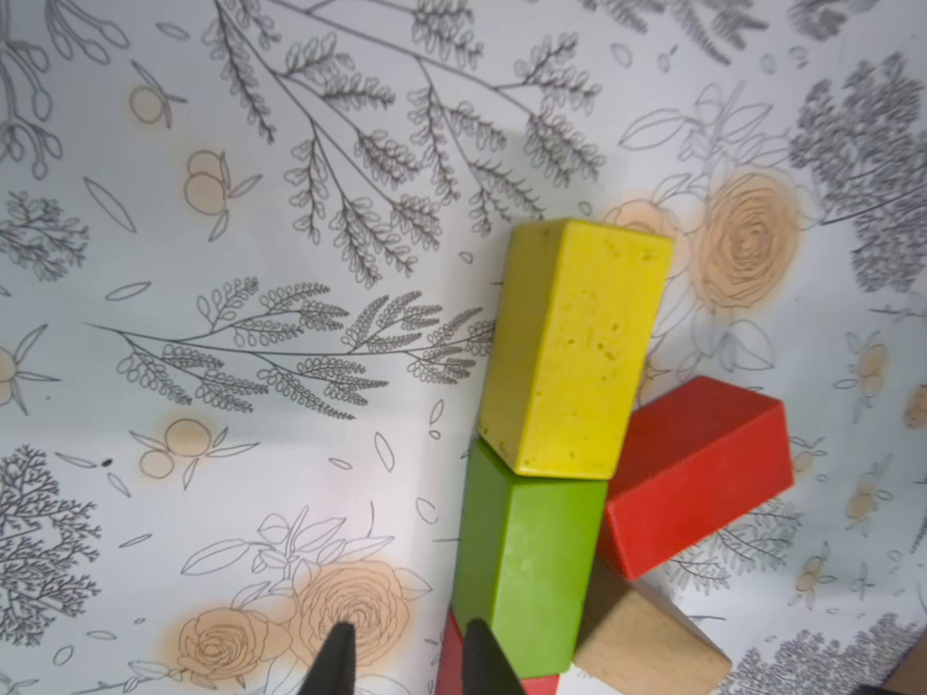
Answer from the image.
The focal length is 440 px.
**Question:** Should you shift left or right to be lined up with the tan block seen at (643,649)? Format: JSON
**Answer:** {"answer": "right"}

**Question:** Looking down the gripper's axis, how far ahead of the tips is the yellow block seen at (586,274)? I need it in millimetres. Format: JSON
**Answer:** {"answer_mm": 40}

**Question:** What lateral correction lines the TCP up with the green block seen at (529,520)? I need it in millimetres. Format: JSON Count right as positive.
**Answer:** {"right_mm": 34}

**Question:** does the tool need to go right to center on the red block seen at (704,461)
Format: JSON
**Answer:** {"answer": true}

